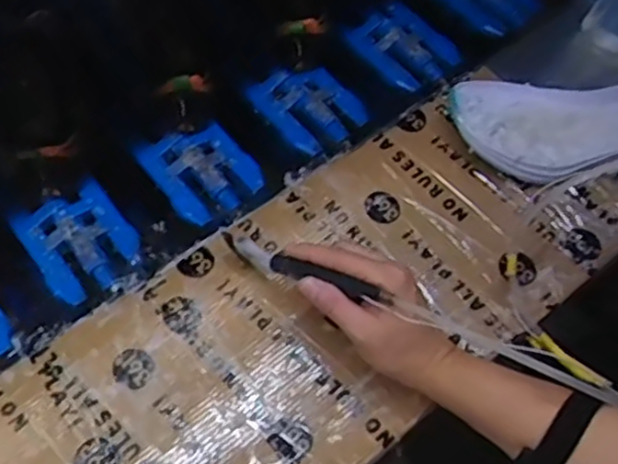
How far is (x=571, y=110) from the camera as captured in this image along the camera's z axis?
0.728 meters

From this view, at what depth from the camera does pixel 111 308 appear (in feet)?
1.979

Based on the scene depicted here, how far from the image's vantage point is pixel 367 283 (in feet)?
1.806

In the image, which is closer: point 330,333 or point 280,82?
point 330,333

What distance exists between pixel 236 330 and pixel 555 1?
56.4cm

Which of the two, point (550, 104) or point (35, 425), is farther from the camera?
point (550, 104)

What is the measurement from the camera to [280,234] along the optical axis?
2.123 ft

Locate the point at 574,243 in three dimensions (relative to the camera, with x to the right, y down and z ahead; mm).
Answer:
(251, 11, 682)

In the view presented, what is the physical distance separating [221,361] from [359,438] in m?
0.129

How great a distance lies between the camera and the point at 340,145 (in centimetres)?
75.7

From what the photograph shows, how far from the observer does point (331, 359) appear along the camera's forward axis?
609mm

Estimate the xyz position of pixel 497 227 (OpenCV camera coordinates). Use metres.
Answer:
(0.180, -0.005, 0.685)

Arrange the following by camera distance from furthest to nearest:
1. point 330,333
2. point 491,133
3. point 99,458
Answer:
1. point 491,133
2. point 330,333
3. point 99,458

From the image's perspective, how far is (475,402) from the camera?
0.546 m

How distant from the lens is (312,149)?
0.755 metres

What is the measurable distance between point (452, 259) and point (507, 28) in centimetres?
36.2

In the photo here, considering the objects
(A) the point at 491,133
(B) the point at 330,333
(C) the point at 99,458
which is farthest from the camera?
(A) the point at 491,133

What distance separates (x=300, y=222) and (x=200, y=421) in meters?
0.200

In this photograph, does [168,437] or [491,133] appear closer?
[168,437]

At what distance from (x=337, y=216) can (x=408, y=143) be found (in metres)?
0.115

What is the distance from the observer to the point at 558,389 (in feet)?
1.751

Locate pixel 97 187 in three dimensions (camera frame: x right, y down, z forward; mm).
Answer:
(-214, -45, 708)

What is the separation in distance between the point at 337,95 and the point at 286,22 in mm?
97
